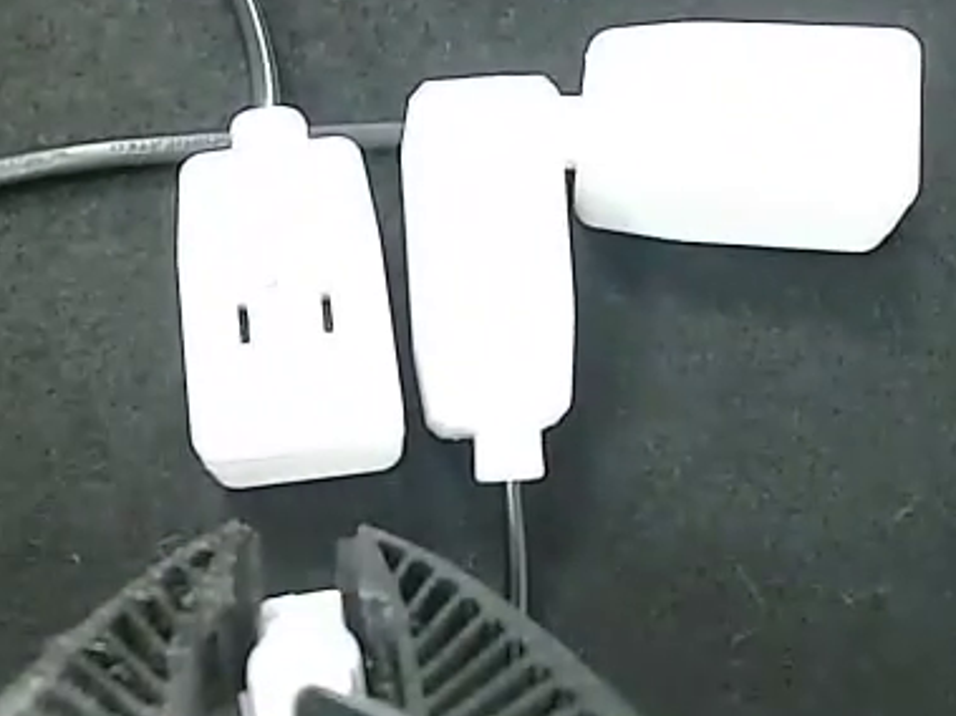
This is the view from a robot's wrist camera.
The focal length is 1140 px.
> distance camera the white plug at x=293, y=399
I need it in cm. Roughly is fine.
16 centimeters
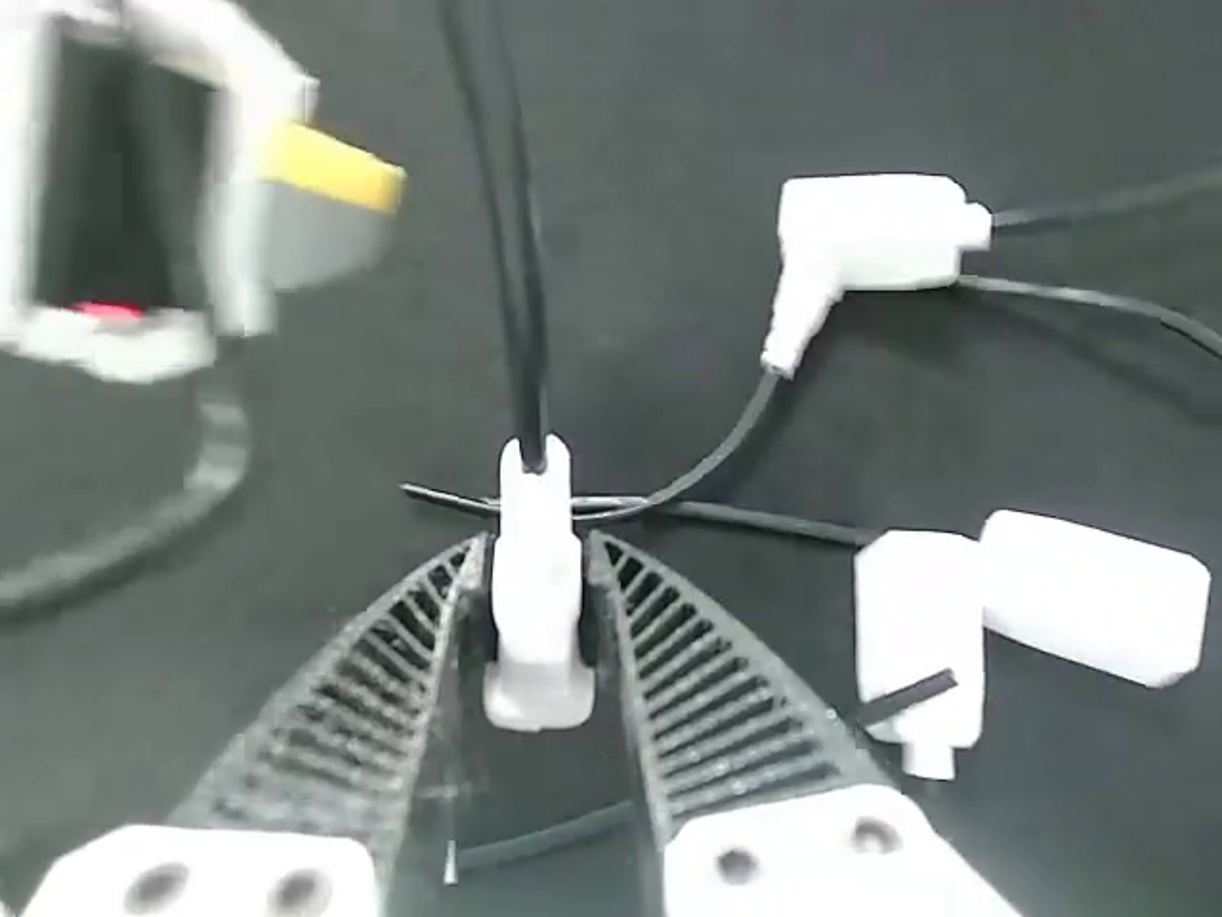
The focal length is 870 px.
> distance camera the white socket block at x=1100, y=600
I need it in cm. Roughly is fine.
21 centimeters
